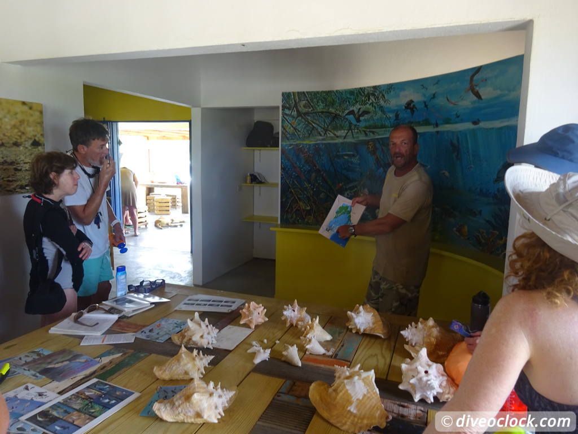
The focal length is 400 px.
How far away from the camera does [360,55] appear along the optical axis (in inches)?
162

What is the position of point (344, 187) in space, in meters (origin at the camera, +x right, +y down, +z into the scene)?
(0.60, -0.31, 4.33)

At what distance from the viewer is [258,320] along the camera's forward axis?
192 centimetres

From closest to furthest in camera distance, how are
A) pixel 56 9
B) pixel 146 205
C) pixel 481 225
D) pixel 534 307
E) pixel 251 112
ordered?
pixel 534 307
pixel 56 9
pixel 481 225
pixel 251 112
pixel 146 205

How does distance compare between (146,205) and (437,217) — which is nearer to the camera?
(437,217)

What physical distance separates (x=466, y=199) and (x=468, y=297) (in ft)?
2.54

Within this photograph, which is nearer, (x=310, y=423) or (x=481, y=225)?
(x=310, y=423)

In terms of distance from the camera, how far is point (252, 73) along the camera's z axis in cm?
491

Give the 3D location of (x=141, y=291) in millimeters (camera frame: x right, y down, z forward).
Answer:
(-862, 438, 2342)

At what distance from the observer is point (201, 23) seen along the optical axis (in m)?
2.00

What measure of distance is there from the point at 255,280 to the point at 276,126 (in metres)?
2.37

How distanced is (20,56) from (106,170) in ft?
2.96

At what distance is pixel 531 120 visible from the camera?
1493 mm

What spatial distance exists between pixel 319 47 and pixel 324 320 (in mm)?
3437

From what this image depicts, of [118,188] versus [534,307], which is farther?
[118,188]

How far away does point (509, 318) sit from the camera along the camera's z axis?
871mm

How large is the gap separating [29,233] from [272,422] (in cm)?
173

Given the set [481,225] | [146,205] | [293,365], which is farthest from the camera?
[146,205]

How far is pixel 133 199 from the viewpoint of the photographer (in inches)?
326

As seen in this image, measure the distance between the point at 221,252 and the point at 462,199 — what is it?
352 cm

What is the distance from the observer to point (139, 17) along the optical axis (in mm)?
2145

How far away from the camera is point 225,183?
5727mm

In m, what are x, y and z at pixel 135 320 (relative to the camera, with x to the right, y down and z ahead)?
(-0.76, 0.51, 1.98)
